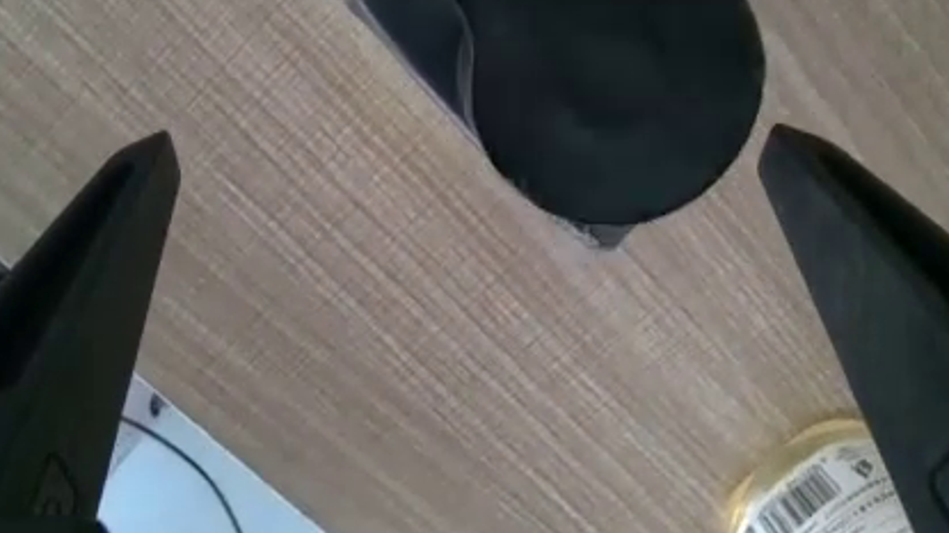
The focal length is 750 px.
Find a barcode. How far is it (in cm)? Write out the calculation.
Pixel: (812, 490)
Edge pixels: (765, 532), (829, 476)
Size in pixels = √((829 - 765)² + (532 - 476)²) = 85 px
Actual size ≈ 2.5 cm
Depth = focal length × actual size / size in pixels = 750 × 2.5 / 85 = 22.1 cm
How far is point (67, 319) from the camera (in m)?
0.08
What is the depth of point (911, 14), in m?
0.21
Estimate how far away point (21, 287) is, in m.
0.09
